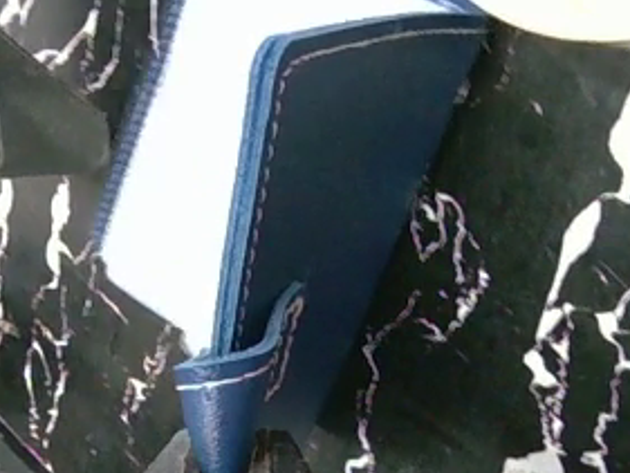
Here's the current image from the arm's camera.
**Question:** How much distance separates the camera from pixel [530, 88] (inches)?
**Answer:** Around 6.9in.

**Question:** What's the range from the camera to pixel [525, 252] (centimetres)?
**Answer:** It's 17.6cm away.

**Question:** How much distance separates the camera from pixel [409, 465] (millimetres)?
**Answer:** Looks like 197mm.

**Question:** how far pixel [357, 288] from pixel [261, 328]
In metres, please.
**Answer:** About 0.055m, straight-line.

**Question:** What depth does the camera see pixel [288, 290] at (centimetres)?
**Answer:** That's 14.4cm.

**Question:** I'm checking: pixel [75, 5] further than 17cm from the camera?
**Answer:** Yes.

